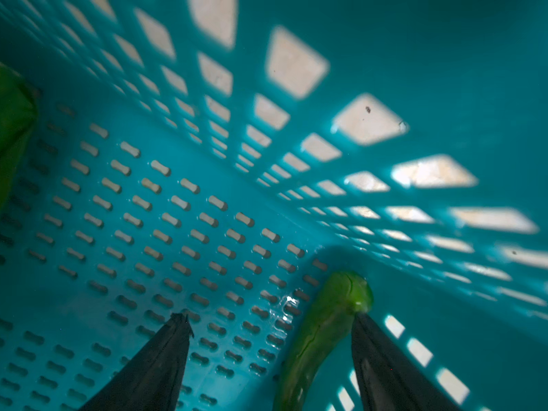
**Question:** Quick one: the spot at pixel (211, 355) nearer the lens than the spot at pixel (76, 93)?
**Answer:** no

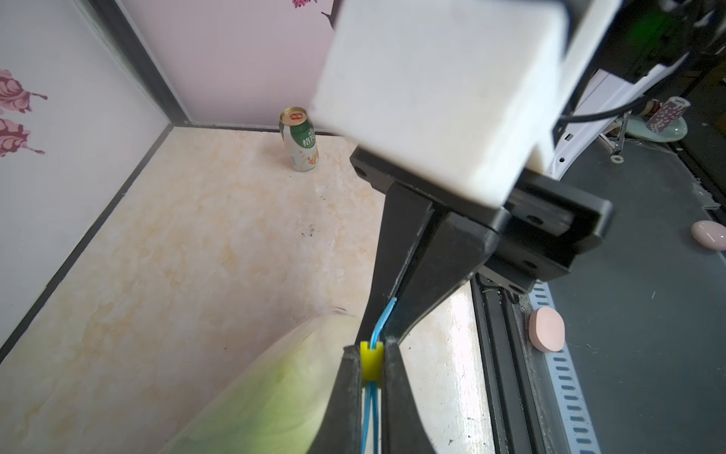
**Question:** Quick one: the spot at pixel (485, 390) nearer the lens than the spot at pixel (136, 126)?
**Answer:** yes

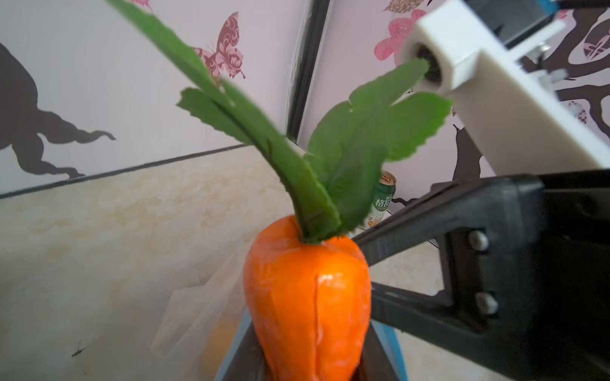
**Question:** Quick one: the spot at pixel (33, 193) nearer the lens than the spot at pixel (543, 217)?
**Answer:** no

